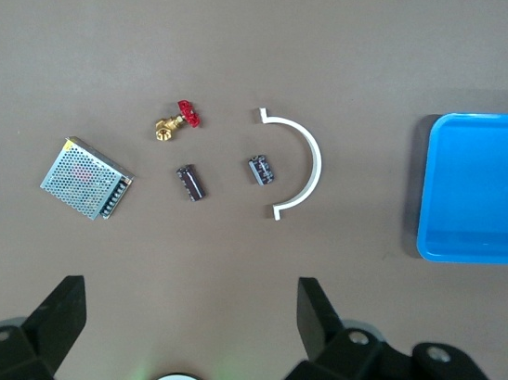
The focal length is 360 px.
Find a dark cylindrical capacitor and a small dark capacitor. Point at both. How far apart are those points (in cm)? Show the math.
Dark cylindrical capacitor: at (187, 175), depth ≈ 62.4 cm
Small dark capacitor: at (263, 173), depth ≈ 61.6 cm
Gap across the image ≈ 13.1 cm
Depth gap = 62.4 - 61.6 = 0.8 cm
Distance = √(gap across the image² + depth gap²) = √(13.1² + 0.8²) = 13.1 cm
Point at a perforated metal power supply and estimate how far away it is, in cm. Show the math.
Location: (85, 180)
Opposite edges: (56, 161), (118, 200)
Span in the image = √((118 - 56)² + (200 - 161)²) = 73 px
Physical span ≈ 12.5 cm
Distance = focal length · physical span / span in the image = 360 · 12.5 / 73 = 61.6 cm
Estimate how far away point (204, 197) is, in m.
0.655
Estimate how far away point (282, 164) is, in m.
0.644
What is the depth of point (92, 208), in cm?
62.8
